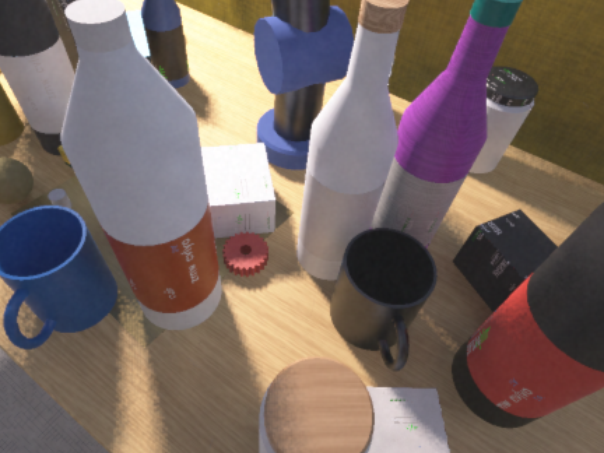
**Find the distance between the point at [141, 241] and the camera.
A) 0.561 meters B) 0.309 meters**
B

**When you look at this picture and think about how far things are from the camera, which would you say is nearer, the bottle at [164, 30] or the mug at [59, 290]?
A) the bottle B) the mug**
B

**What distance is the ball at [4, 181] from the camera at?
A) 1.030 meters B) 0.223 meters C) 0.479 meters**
C

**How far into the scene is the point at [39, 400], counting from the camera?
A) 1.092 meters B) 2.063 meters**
A

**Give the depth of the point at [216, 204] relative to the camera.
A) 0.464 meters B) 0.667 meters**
A

